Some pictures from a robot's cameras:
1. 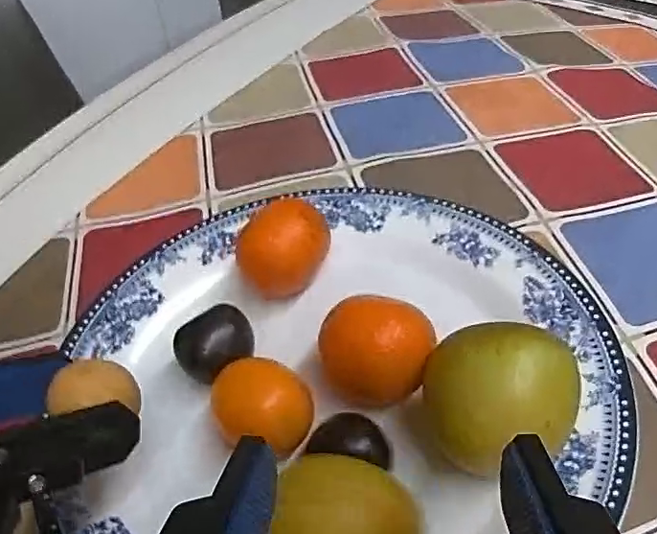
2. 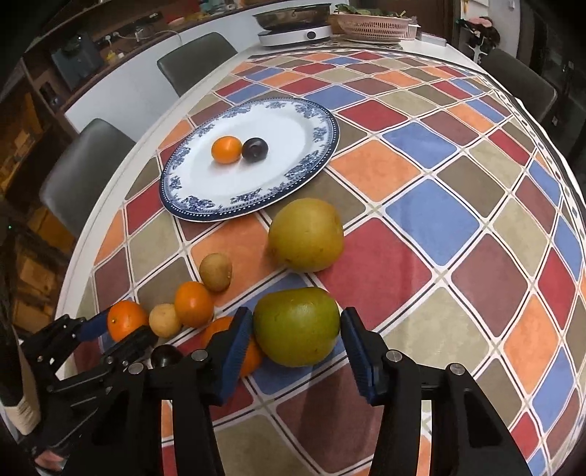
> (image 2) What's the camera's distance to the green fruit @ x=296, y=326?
106 mm
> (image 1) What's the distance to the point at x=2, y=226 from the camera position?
330 mm
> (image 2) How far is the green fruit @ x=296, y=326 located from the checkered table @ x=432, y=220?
140 mm
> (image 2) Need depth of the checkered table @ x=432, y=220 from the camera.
161 mm
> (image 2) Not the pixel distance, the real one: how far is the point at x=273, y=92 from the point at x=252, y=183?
227 mm
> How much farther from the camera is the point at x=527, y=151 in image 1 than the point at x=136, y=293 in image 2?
125 mm
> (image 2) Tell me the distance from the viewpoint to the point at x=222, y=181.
222 mm
